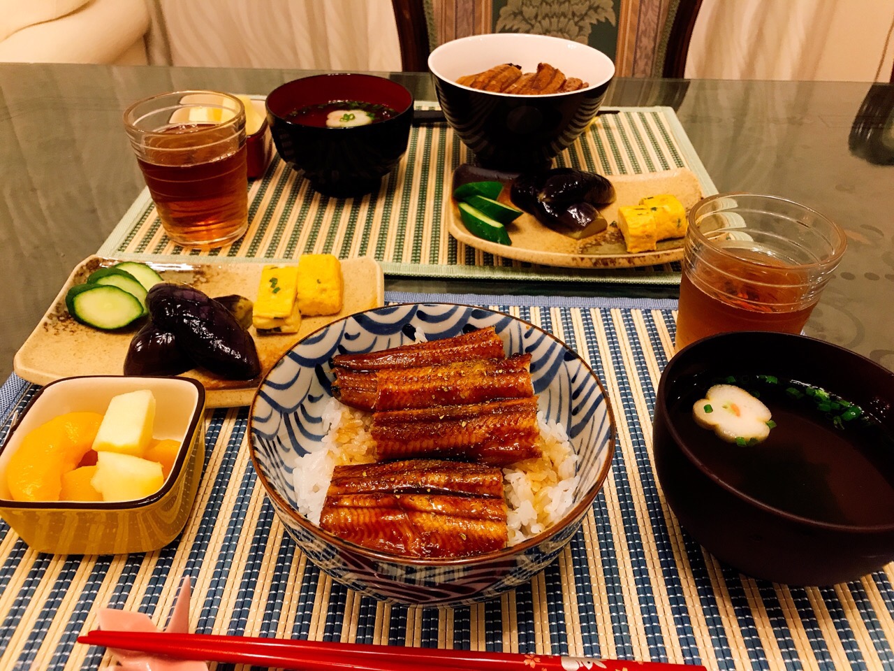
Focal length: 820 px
Q1. Does the blue and white wave pattern bowl near [306, 432] stretch wider than 6 centimetres? Write 1 for yes and 0 for no.
A1. 1

Q2. Does the glass of iced tea near [753, 265] stretch wider than 4 centimetres? Write 1 for yes and 0 for no.
A2. 1

Q3. Need to know how long the grilled eel fillet near [434, 384] is before moving on.
A3. 8.3 centimetres

Q4. Which has the lower depth value, the glass of iced tea near [753, 265] or the green woven placemat near [421, 206]?
A4. the glass of iced tea

